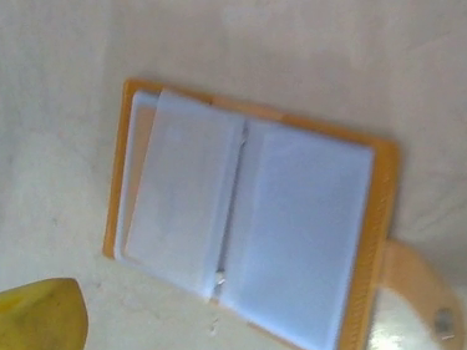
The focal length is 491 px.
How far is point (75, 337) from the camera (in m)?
0.091
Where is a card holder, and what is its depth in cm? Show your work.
Location: (247, 236)
Endpoints: (266, 332), (320, 122)
Size in the image = sqrt((320 - 266)^2 + (332 - 122)^2) = 217 px
True size: about 10.2 cm
Depth = focal length * true size / size in the image = 491 * 10.2 / 217 = 23.1 cm
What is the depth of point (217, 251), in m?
0.242
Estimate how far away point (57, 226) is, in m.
0.316
